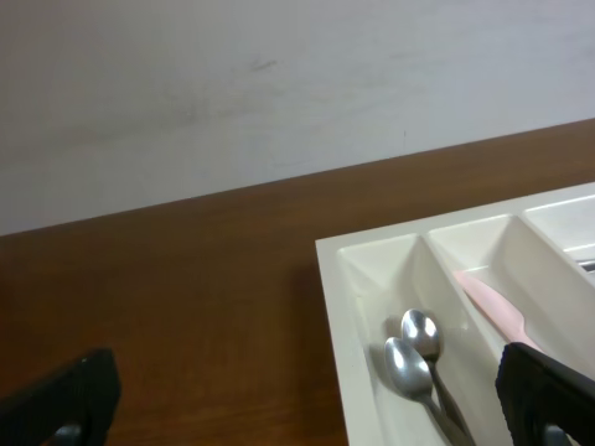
Give a pixel on any container, and its distance along the optical axis in centimeters. Return JSON.
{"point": [345, 297], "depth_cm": 29.4}
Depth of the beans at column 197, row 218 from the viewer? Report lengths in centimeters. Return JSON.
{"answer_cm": null}
Would you say the surface at column 57, row 276 sits under 20 centimeters away from the camera? Return JSON.
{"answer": false}
